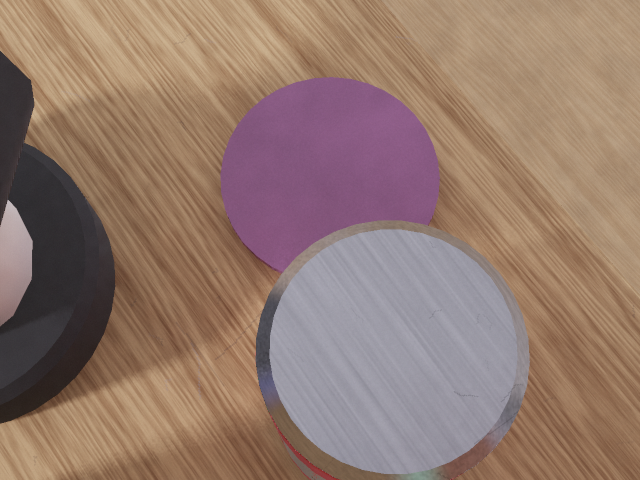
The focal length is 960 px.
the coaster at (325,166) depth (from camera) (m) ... 0.386
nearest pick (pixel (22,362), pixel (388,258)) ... pixel (388,258)
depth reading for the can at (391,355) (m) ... 0.256
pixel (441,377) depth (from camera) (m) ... 0.254
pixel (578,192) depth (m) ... 1.317
